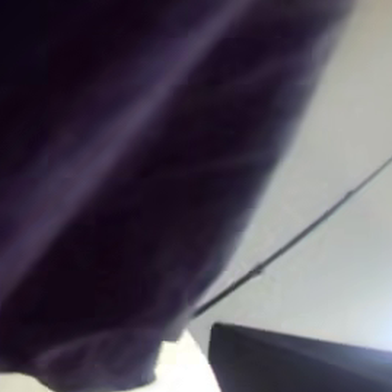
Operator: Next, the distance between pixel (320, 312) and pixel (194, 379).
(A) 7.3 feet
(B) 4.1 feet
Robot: B
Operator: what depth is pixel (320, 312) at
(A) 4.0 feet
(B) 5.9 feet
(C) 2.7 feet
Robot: B
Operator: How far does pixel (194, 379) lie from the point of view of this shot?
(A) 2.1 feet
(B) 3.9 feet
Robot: A
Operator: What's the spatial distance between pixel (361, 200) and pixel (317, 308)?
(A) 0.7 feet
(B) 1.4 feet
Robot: B
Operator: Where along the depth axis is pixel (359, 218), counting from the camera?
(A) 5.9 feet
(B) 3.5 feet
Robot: A
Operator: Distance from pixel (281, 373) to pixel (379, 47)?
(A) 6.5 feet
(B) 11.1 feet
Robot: A
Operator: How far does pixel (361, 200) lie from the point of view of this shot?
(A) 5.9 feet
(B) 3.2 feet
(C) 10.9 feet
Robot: A
